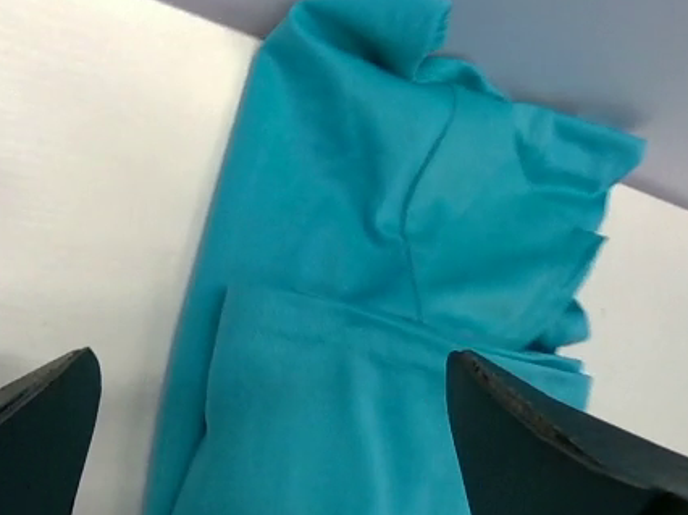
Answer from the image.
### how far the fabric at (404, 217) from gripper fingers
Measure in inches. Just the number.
6.2

